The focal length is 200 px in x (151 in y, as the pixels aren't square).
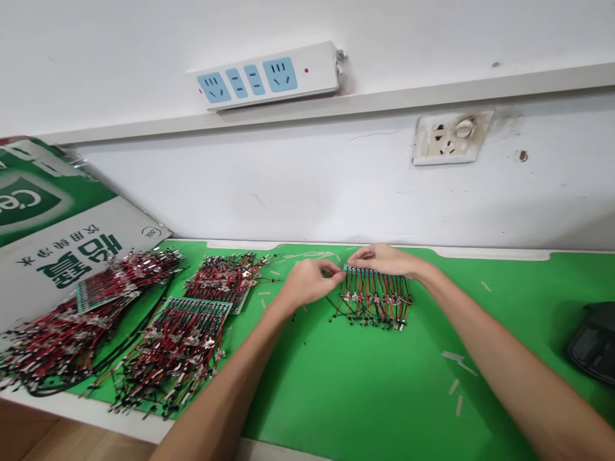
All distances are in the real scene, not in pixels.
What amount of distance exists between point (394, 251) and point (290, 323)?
0.746 ft

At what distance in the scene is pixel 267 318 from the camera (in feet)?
0.913

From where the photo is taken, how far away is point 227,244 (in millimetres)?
555

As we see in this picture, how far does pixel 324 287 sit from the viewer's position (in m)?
0.307

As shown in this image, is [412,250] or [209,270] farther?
[209,270]

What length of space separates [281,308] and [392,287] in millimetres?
185

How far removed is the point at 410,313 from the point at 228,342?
28.8 cm

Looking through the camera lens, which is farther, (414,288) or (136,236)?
(136,236)

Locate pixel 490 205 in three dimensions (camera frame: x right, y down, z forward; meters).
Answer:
(0.322, -0.059, 0.318)

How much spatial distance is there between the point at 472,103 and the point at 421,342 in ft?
1.346

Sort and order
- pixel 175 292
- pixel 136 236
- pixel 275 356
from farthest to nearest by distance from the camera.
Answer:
pixel 136 236
pixel 175 292
pixel 275 356

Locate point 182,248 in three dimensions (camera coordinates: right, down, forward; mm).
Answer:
(-317, 60, 569)

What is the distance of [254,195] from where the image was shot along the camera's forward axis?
44.1 centimetres

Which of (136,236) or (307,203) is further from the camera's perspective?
(136,236)

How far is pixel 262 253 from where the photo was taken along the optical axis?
49.2 centimetres

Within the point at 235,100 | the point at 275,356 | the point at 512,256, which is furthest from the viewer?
the point at 512,256

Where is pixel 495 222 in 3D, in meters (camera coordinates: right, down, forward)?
(0.357, -0.020, 0.342)

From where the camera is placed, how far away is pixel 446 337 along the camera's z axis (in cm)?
26.0

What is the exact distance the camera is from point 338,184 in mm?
368

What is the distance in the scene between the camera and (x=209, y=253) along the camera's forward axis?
0.525 m

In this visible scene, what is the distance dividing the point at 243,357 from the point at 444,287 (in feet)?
0.884

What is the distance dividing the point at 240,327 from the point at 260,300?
59 millimetres

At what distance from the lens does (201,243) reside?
1.894 ft
